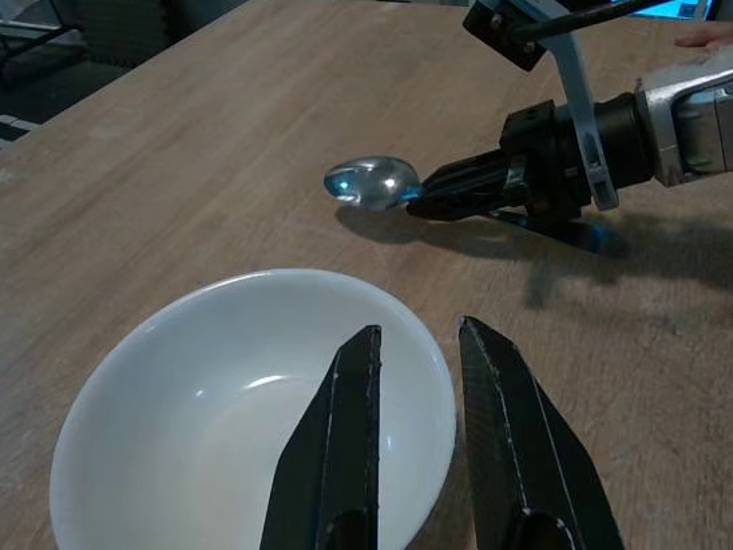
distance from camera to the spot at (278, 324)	256 mm
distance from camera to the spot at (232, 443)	239 mm
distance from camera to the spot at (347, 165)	348 mm
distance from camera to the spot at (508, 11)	250 mm
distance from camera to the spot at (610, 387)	251 mm
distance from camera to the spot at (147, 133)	479 mm
